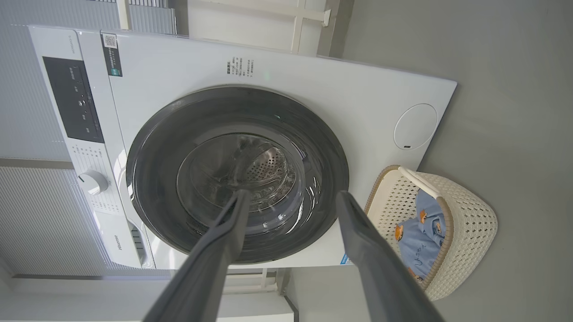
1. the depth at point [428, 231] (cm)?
45.2
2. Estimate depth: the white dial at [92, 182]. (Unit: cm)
45.1
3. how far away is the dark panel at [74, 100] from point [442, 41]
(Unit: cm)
80.2
